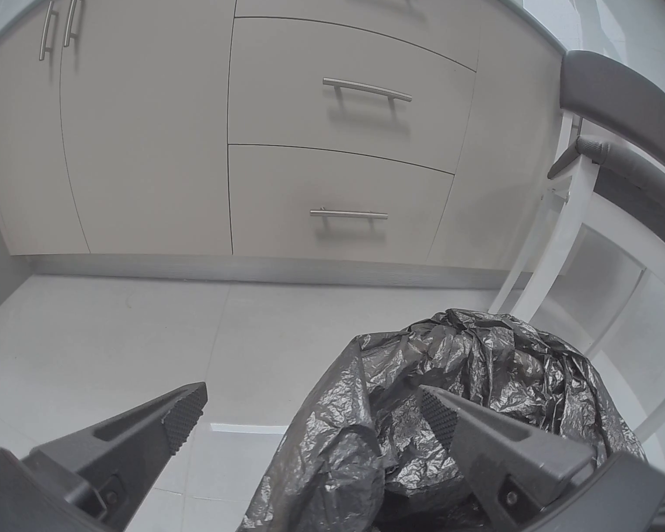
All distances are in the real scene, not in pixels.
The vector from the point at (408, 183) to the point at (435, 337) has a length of 37.5 cm.
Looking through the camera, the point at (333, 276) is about 58.8 cm away.
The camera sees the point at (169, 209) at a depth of 36.5 cm.
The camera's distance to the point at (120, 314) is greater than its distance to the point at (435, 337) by 22.8 cm.
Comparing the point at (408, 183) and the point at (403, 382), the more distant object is the point at (408, 183).
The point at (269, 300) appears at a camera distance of 51.0 cm.
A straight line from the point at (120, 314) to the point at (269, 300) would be 35.4 cm long.
